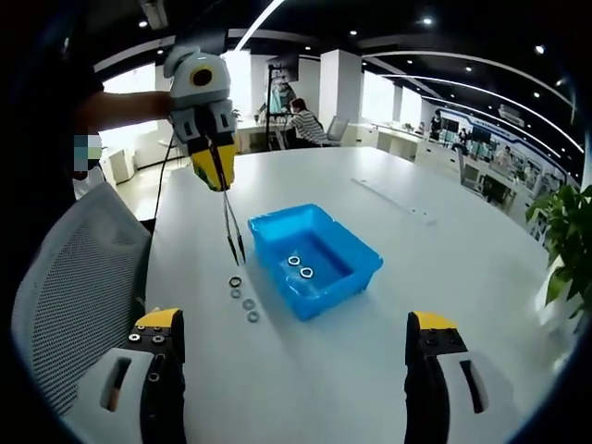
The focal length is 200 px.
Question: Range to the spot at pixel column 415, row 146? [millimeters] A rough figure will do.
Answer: 2641 mm

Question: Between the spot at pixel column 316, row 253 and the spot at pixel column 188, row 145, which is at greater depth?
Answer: The spot at pixel column 316, row 253

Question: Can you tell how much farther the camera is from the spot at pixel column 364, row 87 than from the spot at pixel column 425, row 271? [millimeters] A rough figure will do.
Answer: 3586 mm

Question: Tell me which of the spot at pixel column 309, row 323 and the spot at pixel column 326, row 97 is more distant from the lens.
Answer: The spot at pixel column 326, row 97

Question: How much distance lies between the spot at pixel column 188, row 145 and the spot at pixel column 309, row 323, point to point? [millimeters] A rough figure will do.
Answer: 238 mm

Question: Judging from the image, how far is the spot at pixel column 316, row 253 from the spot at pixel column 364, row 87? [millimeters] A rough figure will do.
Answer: 5314 mm

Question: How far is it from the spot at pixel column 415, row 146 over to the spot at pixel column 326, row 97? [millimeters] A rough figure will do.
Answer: 2347 mm

